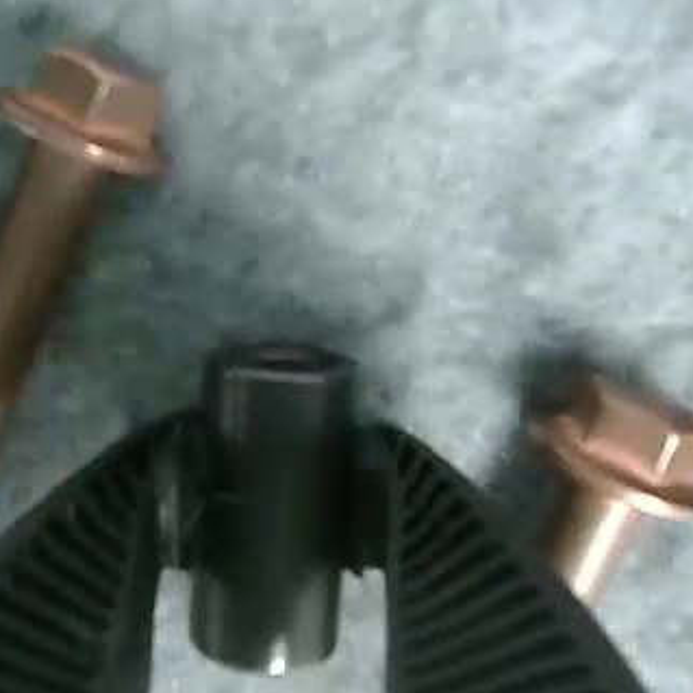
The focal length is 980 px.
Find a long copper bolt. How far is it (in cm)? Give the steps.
Pixel: (633, 450)
Edges: (551, 521), (685, 409)
Span in pixels = √((685 - 551)² + (521 - 409)²) = 175 px
Actual span ≈ 1.9 cm
Distance = focal length · actual span / span in pixels = 980 · 1.9 / 175 = 10.6 cm
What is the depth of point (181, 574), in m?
0.123
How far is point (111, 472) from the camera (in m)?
0.105
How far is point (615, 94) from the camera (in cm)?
11.2
